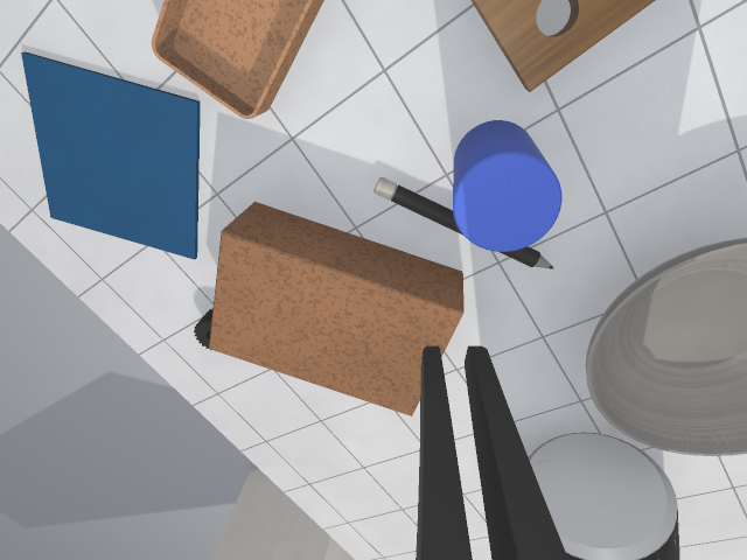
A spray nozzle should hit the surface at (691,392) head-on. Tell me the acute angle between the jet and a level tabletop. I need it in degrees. 54
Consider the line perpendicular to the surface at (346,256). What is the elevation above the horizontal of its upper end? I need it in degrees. 0
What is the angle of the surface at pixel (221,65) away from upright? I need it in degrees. 90
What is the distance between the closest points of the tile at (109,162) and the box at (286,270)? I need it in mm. 28
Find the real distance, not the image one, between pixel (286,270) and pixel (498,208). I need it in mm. 94
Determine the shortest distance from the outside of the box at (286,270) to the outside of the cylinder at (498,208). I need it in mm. 38
